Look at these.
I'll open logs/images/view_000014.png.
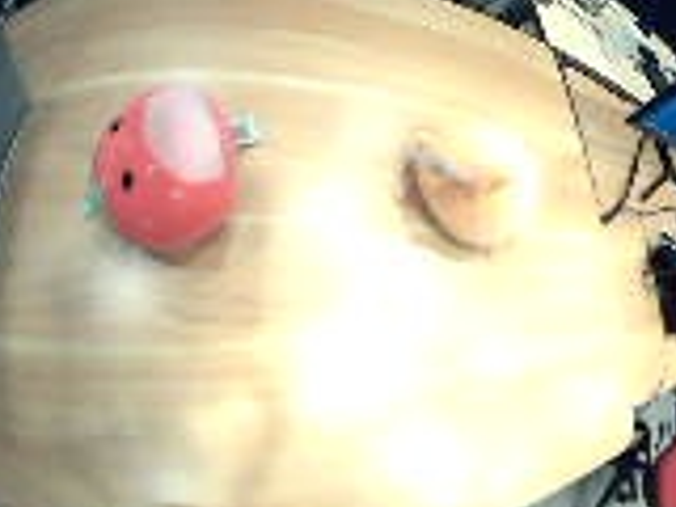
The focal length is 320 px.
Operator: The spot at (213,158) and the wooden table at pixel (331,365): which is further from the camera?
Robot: wooden table at pixel (331,365)
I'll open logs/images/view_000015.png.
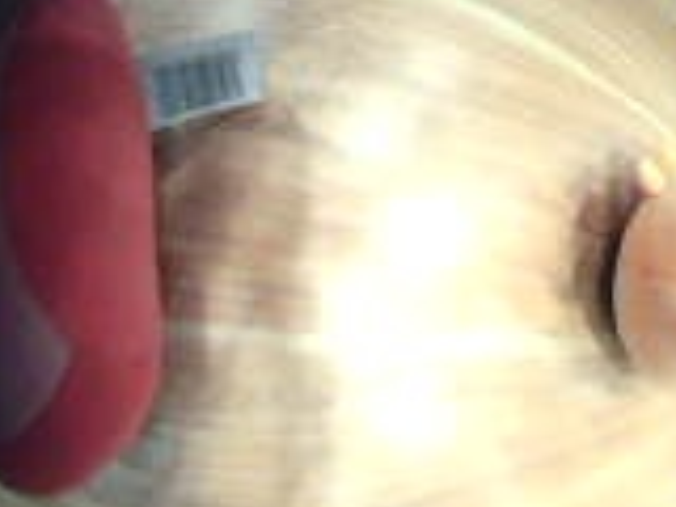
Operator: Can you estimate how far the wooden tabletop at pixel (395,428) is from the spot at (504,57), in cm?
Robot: 18
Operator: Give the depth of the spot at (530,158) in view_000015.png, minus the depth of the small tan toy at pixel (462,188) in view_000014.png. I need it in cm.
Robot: -12
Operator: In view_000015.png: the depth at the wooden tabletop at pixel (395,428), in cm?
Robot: 12
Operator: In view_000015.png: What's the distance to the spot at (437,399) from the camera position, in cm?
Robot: 12
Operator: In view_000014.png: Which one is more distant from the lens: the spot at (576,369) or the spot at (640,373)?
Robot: spot at (640,373)
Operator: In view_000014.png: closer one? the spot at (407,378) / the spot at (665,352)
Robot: spot at (407,378)
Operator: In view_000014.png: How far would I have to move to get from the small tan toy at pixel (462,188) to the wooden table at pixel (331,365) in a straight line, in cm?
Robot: 19
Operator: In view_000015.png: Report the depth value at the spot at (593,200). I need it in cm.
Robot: 13
